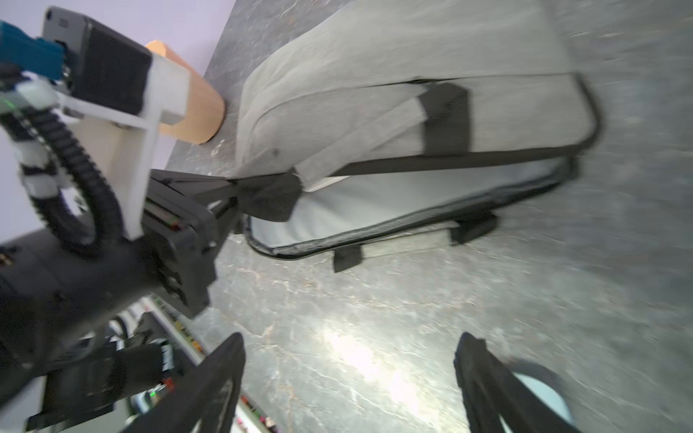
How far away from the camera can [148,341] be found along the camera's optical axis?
42.3 centimetres

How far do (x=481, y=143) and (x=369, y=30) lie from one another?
0.149 metres

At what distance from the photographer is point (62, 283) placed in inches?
4.27

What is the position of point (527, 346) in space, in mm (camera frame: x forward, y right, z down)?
(211, 159, 108)

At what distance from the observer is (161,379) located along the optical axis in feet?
1.222

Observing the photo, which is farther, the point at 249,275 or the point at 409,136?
the point at 249,275

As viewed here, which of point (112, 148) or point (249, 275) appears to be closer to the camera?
point (112, 148)

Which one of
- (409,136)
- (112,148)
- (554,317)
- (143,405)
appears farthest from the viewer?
(143,405)

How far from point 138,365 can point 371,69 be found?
470 millimetres

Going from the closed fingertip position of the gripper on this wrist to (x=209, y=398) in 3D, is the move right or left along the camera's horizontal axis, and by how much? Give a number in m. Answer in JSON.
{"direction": "left", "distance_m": 0.044}

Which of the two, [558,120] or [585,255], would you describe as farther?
[585,255]

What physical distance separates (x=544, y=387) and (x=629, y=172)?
18.5cm

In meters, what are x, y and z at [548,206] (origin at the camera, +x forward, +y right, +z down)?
(0.227, 0.190, -0.006)

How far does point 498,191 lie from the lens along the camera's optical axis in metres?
0.238

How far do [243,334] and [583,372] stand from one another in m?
0.372

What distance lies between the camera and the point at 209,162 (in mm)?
473

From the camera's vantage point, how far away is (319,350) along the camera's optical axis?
29.3 centimetres

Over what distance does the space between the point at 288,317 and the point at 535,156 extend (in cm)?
31.0

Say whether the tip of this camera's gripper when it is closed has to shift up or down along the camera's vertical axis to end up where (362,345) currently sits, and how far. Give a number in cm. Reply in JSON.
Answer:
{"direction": "down", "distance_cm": 8.7}

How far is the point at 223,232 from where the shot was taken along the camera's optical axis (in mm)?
173

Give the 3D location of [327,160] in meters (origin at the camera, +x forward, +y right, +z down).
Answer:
(0.178, -0.013, -0.036)

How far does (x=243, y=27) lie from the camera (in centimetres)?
52.7

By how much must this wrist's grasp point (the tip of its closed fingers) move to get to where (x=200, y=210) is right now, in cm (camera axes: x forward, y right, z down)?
(4.8, -8.6, -5.2)

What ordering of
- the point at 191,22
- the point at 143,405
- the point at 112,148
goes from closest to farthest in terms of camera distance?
the point at 112,148
the point at 143,405
the point at 191,22

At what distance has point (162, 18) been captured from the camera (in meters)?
0.488

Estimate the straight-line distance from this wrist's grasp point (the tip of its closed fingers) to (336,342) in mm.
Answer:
211

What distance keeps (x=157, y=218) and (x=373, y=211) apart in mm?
198
